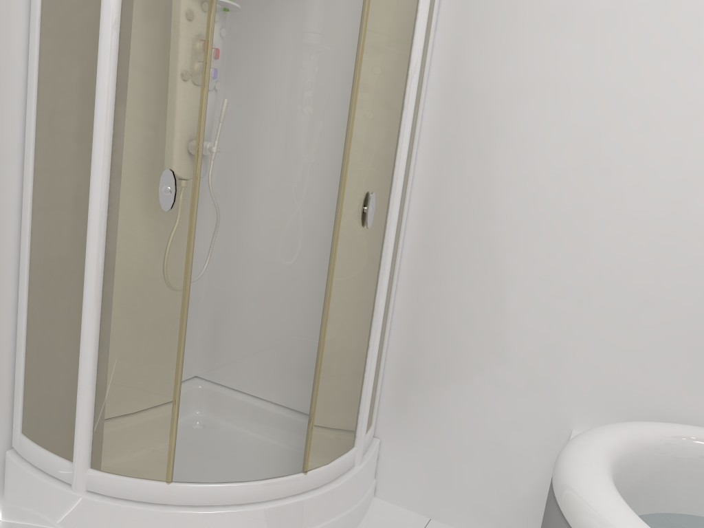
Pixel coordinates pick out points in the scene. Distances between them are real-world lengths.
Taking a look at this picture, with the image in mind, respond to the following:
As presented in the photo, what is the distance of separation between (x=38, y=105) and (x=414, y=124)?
1.13 meters

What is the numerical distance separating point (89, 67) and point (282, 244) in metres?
1.02

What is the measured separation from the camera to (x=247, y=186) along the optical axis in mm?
2449

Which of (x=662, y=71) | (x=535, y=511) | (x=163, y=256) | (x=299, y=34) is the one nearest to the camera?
(x=163, y=256)

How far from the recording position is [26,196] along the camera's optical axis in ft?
5.73

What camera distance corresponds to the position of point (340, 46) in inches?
87.2

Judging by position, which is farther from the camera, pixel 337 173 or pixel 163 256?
pixel 337 173

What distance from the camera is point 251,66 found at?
93.9 inches

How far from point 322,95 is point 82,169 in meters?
0.97

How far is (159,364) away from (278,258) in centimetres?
85

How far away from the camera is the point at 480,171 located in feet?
6.73

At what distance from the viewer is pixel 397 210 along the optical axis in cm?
194

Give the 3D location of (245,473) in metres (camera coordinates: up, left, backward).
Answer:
(-0.75, 0.38, -2.19)

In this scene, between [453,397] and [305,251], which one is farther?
[305,251]

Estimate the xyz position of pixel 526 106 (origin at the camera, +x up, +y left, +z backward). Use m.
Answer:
(0.51, -0.56, -1.97)

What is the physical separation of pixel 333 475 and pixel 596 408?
87cm

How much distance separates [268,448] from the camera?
2388mm

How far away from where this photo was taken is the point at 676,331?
1842 millimetres

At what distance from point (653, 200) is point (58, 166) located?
5.63ft

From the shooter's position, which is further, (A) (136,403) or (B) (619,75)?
(B) (619,75)

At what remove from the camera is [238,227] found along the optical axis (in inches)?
97.9

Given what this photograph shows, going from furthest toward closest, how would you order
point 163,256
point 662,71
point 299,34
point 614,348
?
1. point 299,34
2. point 614,348
3. point 662,71
4. point 163,256

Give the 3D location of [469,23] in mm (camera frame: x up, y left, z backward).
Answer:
(796, -388, -2019)
